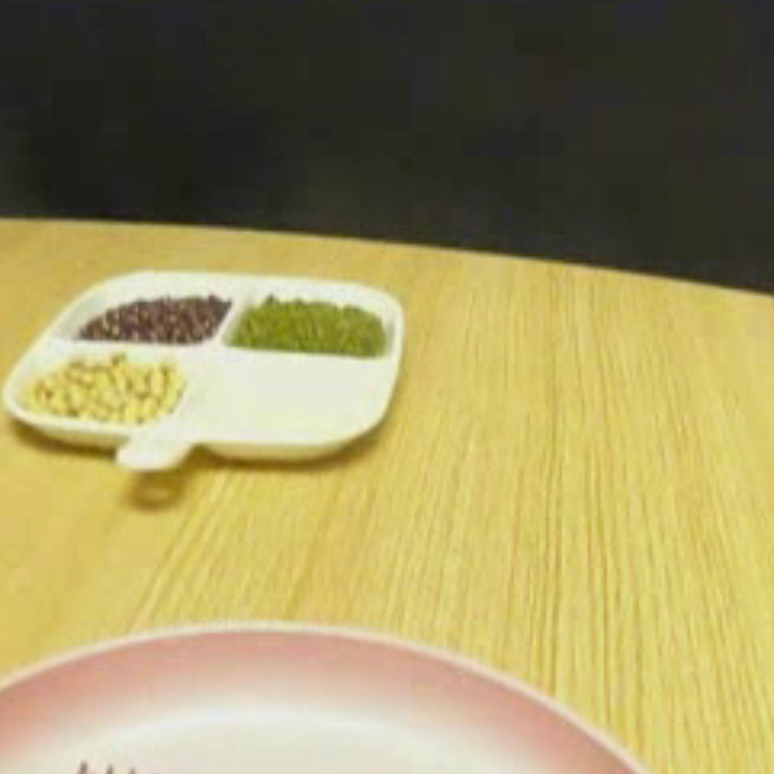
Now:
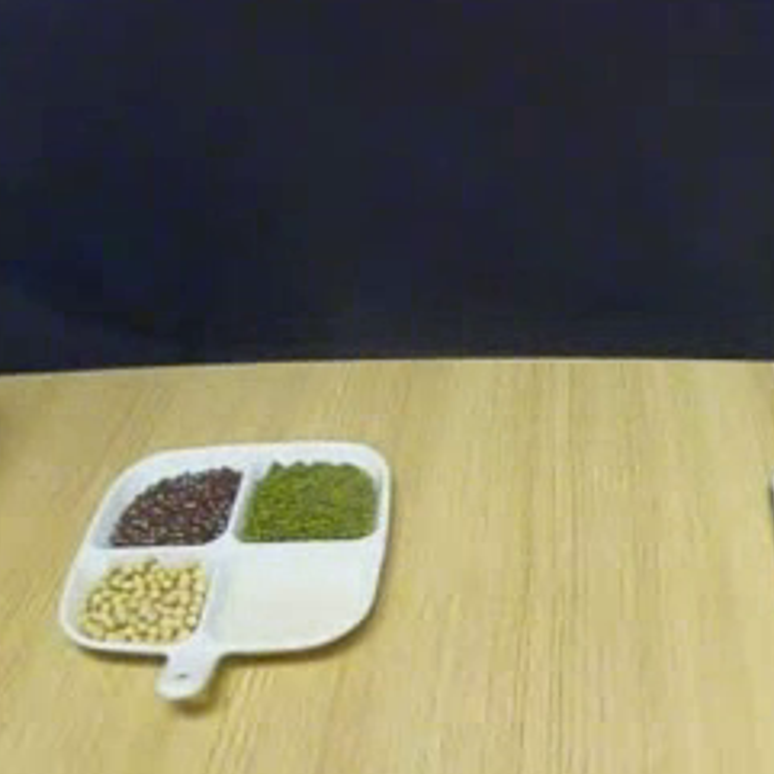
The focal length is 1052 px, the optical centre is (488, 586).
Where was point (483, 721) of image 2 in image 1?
[508, 549]
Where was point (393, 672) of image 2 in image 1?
[398, 493]
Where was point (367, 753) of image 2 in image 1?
[366, 567]
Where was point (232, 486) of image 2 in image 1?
[221, 310]
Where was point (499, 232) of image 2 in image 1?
[523, 148]
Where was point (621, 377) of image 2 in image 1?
[640, 289]
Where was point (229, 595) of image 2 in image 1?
[209, 395]
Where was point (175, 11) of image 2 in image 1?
out of view
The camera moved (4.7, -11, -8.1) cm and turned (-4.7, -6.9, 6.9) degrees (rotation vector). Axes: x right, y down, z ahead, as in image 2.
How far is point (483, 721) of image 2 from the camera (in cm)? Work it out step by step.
Same point in image 1: (508, 549)
Lens distortion: too large to triangulate
Depth ≈ 42.9 cm
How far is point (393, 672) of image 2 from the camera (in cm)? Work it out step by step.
Same point in image 1: (398, 493)
Lens distortion: too large to triangulate
Depth ≈ 45.2 cm
